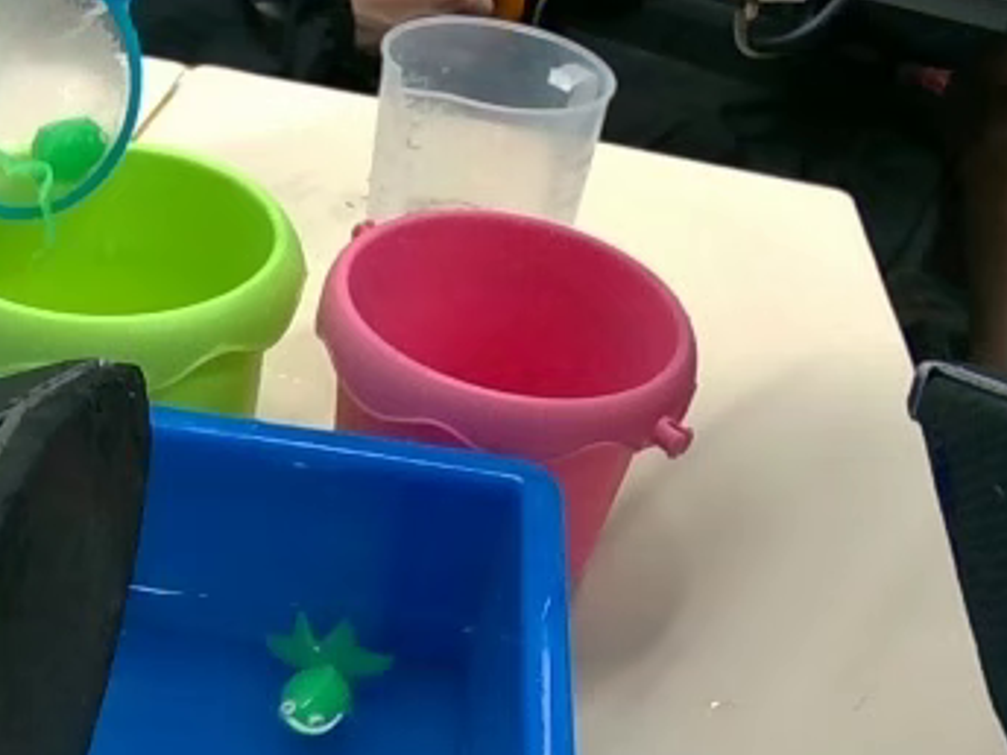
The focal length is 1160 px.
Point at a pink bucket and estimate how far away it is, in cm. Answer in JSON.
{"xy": [484, 329], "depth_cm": 38.7}
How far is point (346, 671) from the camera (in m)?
0.316
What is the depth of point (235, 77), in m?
0.685
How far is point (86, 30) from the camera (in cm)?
33.5
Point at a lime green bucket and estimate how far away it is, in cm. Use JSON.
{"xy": [171, 270], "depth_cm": 38.3}
